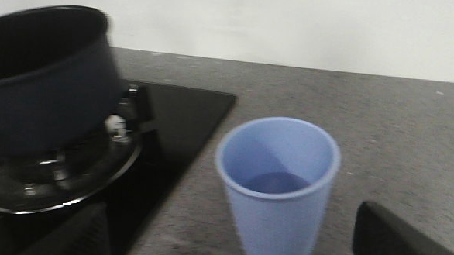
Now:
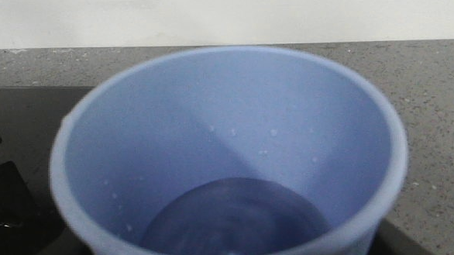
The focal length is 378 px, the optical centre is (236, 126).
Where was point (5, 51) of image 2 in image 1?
[146, 52]
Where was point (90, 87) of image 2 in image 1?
[200, 89]
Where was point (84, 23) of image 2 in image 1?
[200, 41]
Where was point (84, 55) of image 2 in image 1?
[197, 63]
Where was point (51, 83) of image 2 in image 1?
[176, 82]
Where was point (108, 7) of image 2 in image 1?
[217, 33]
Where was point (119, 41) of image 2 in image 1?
[221, 55]
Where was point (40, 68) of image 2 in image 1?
[170, 69]
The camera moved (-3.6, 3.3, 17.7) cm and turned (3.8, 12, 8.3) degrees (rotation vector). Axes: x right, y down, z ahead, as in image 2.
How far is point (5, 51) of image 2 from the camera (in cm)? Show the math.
Same point in image 1: (146, 52)
Lens distortion: small
Corrected for the turn = (146, 52) rotated by (-3.8, -12, -8.3) degrees = (49, 94)
Shift in x = 49 - 5 = 44 px
Pixels from centre = 49 - 236 = -187 px
Depth = (focal length × move right - pixels from centre × move ahead) / shift = (378 × (-3.6) - (-187) × 17.7) / 44 = (-1360.8 - (-3309.9)) / 44 = 1949.1 / 44 = 44.3 cm
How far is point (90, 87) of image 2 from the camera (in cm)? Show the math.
Same point in image 1: (200, 89)
Lens distortion: small
Corrected for the turn = (200, 89) rotated by (-3.8, -12, -8.3) degrees = (114, 125)
Shift in y = 125 - 87 = 38 px
Pixels from centre = 125 - 126 = -1 px
Depth = (focal length × move down - pixels from centre × move ahead) / shift = (378 × 3.3 - (-1) × 17.7) / 38 = (1247.4 - (-17.7)) / 38 = 1265.1 / 38 = 33.3 cm
